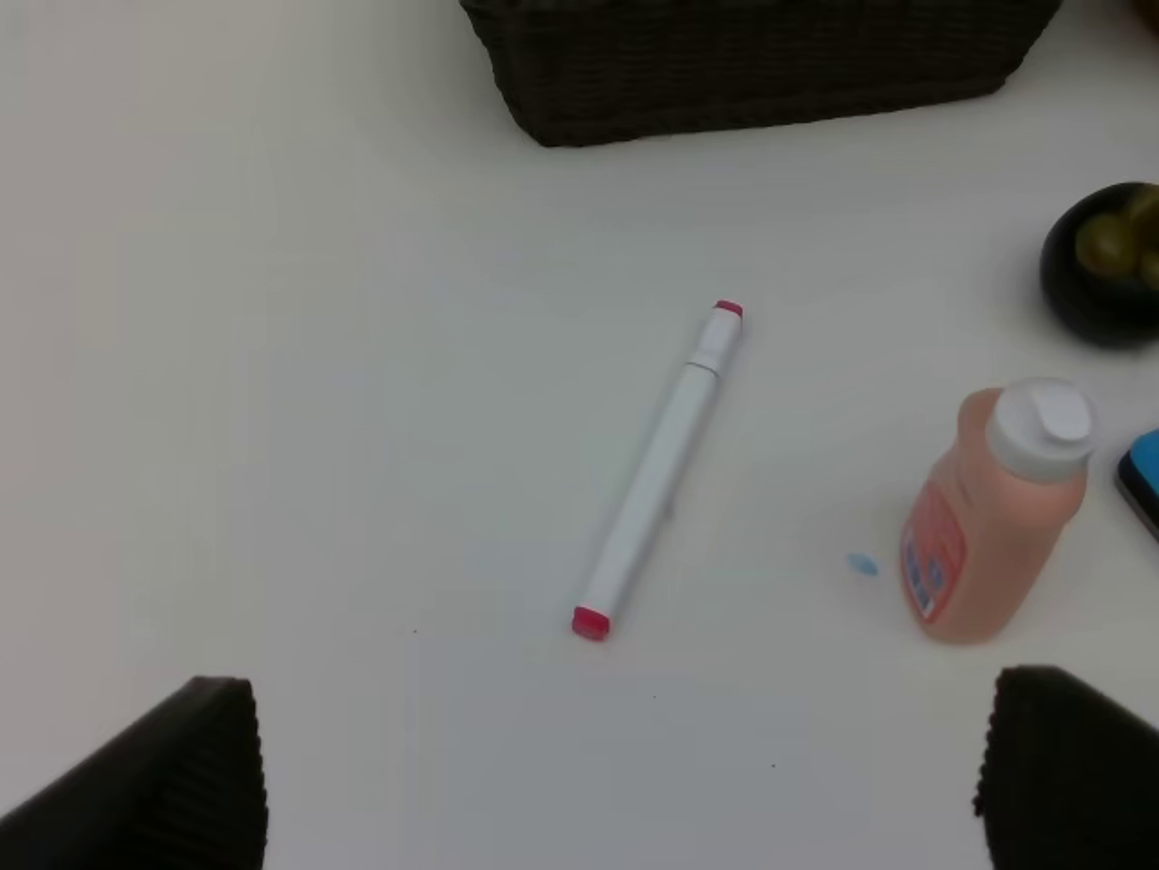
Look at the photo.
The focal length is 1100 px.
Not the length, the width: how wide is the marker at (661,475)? Around 1.6cm across.
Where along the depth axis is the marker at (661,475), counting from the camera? 39.3cm.
